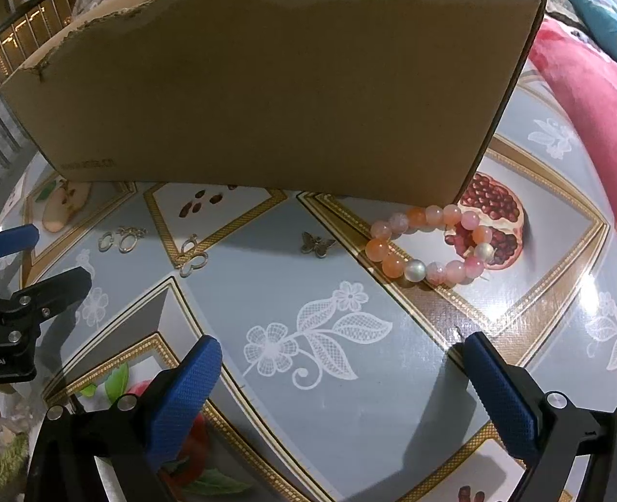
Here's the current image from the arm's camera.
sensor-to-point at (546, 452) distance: 37 mm
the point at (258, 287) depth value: 127 mm
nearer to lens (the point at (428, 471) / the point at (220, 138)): the point at (428, 471)
